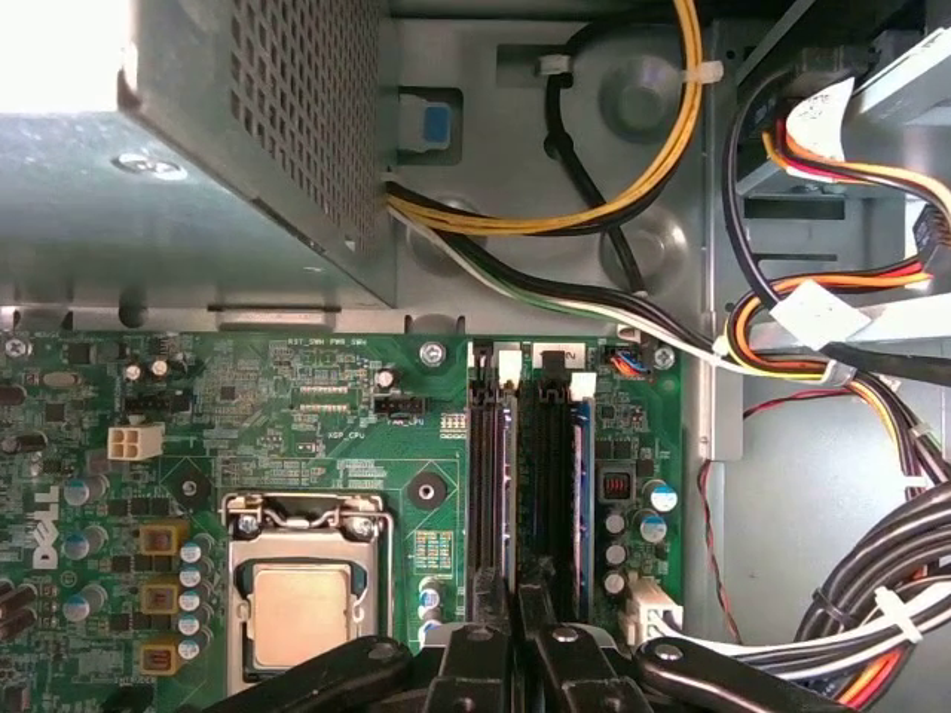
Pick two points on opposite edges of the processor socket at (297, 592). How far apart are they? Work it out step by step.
True size ≈ 4.9 cm
Opposite edges: (230, 594), (390, 590)
Apparent size = √((390 − 230)² + (594 − 590)²) = 160 px
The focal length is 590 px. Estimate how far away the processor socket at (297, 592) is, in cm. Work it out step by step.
Distance from the camera = focal length × true size / apparent size = 590 × 4.9 / 160 = 18.1 cm
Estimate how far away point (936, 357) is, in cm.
12.4
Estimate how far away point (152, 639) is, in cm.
18.2
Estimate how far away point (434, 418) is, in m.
0.18
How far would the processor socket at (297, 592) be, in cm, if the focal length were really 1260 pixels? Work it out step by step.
Distance from the camera = focal length × true size / apparent size = 1260 × 4.9 / 160 = 38.6 cm
